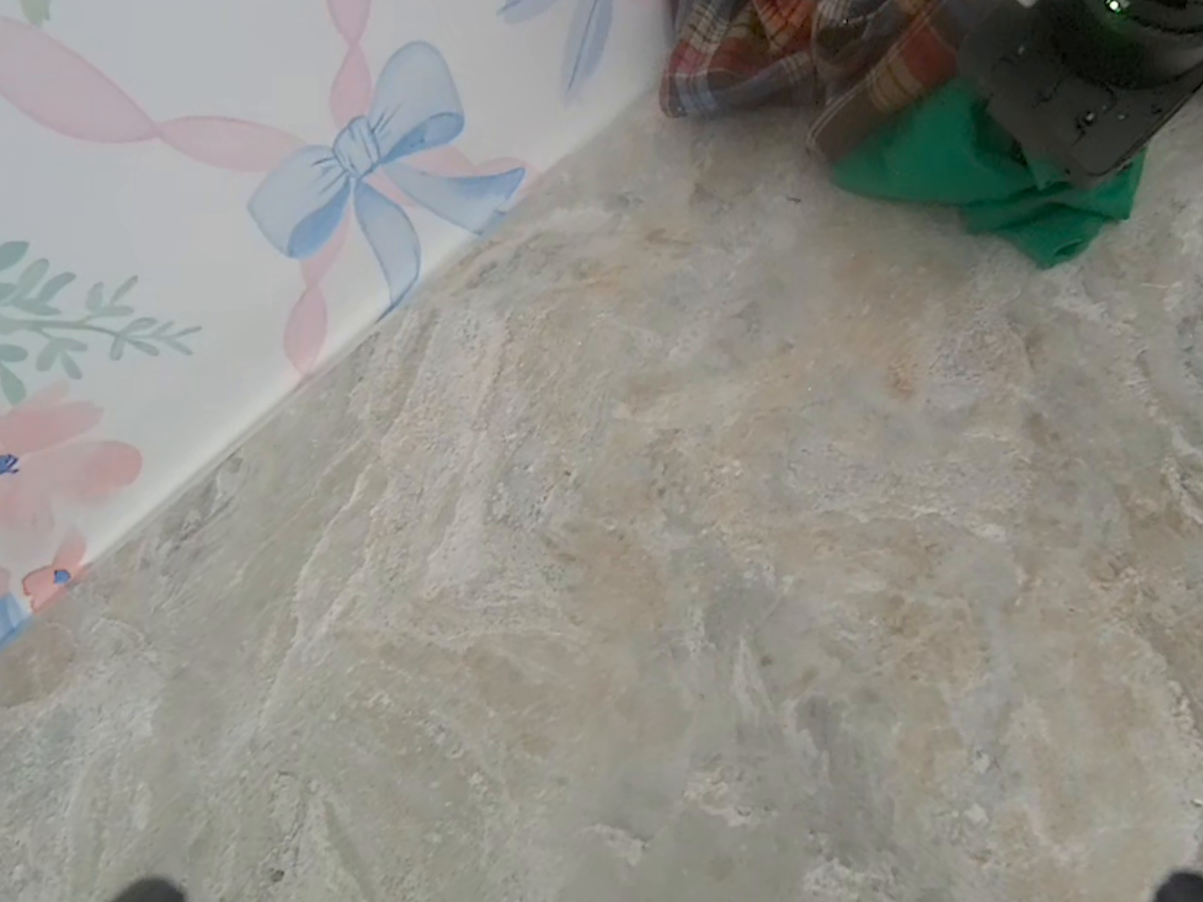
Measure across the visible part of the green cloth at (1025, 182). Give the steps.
Real span ≈ 11.6 cm
Opposite edges: (882, 126), (1120, 219)
Apparent span = √((1120 − 882)² + (219 − 126)²) = 256 px
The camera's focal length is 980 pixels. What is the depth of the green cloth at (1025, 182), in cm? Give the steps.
Depth = focal length × real span ÷ apparent span = 980 × 11.6 ÷ 256 = 44.4 cm
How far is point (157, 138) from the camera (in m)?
0.491
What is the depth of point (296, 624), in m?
0.447
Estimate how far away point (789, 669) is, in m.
0.364
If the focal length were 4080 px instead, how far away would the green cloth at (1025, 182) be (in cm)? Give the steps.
Depth = focal length × real span ÷ apparent span = 4080 × 11.6 ÷ 256 = 184.9 cm
